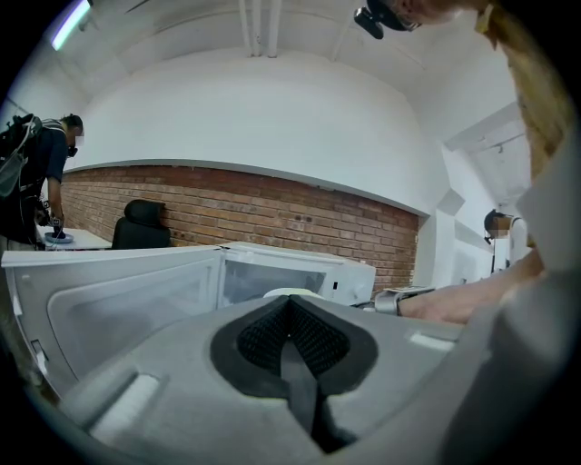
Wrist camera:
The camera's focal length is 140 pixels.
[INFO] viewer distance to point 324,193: 910 millimeters
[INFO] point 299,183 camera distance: 890 millimeters
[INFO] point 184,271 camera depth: 195 millimeters
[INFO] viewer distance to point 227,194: 826 millimeters
